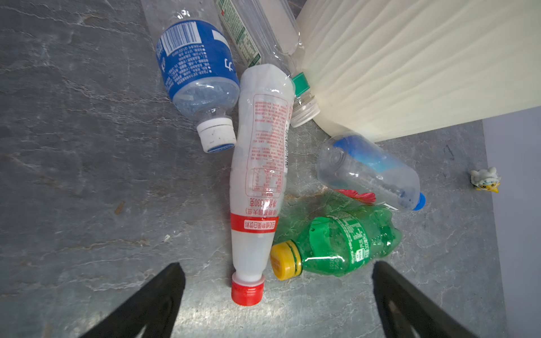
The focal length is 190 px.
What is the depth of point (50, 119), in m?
0.149
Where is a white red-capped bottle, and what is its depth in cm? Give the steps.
Pixel: (267, 88)
Edges: (230, 182), (285, 187)
Span in the image = sqrt((285 - 230)^2 + (187 - 182)^2) = 55 px
Actual span: about 5.1 cm
Distance = focal length * actual span / span in the image = 190 * 5.1 / 55 = 17.6 cm
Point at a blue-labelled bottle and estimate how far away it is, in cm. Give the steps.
Pixel: (194, 58)
Edges: (163, 80), (232, 61)
Span in the image = sqrt((232 - 163)^2 + (80 - 61)^2) = 72 px
Actual span: about 5.7 cm
Distance = focal length * actual span / span in the image = 190 * 5.7 / 72 = 15.0 cm
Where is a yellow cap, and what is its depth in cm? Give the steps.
Pixel: (286, 263)
Edges: (271, 265), (300, 255)
Span in the image = sqrt((300 - 271)^2 + (265 - 255)^2) = 31 px
Actual span: about 3.0 cm
Distance = focal length * actual span / span in the image = 190 * 3.0 / 31 = 18.4 cm
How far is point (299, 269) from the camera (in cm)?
17.8
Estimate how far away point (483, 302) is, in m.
0.423
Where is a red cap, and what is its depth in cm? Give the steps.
Pixel: (246, 296)
Edges: (231, 289), (263, 292)
Span in the image = sqrt((263 - 231)^2 + (292 - 289)^2) = 32 px
Actual span: about 2.8 cm
Distance = focal length * actual span / span in the image = 190 * 2.8 / 32 = 16.6 cm
